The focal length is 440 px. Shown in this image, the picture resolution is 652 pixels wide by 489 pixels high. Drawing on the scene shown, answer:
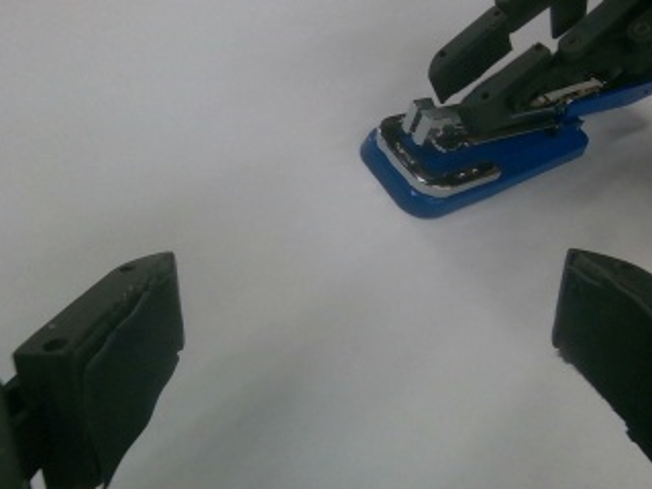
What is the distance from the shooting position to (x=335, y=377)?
6.14 inches

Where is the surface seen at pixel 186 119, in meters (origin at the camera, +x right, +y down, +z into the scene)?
(-0.071, -0.063, 0.223)

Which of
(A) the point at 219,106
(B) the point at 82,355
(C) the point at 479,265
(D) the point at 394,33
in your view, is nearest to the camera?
(B) the point at 82,355

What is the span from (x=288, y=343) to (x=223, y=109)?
5.31 inches

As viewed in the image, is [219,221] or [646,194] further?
[646,194]

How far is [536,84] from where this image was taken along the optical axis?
0.18 meters

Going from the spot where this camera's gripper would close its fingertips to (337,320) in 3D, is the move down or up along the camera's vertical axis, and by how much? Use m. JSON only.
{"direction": "down", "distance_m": 0.022}

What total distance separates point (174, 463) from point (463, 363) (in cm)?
10.6

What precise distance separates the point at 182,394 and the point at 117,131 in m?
0.13

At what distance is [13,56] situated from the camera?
0.23 m

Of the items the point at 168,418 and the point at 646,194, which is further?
the point at 646,194

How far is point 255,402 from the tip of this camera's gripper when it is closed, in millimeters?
64

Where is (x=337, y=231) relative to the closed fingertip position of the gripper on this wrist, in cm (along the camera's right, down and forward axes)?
(-0.4, -1.3, 8.2)

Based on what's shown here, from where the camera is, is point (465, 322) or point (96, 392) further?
point (465, 322)

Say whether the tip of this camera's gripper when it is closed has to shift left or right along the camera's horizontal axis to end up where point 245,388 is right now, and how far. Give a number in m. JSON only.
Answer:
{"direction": "left", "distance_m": 0.036}

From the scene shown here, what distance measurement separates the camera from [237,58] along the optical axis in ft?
0.86

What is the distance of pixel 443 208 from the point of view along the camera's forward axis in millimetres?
208

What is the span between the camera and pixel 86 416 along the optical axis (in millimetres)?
64

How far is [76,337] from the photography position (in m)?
0.06

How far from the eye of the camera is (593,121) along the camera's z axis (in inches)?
11.40

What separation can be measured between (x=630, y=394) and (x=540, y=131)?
19.9 cm

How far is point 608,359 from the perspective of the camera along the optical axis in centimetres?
7.9

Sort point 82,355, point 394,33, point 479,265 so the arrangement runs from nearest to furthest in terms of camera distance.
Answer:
point 82,355 → point 479,265 → point 394,33

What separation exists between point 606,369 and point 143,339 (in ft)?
0.27

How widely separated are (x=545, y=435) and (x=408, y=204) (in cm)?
10.7

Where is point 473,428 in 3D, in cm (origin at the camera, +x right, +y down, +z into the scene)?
(5.1, 6.4, 15.3)

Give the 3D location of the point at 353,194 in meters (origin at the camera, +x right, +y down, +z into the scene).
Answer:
(0.013, -0.024, 0.211)
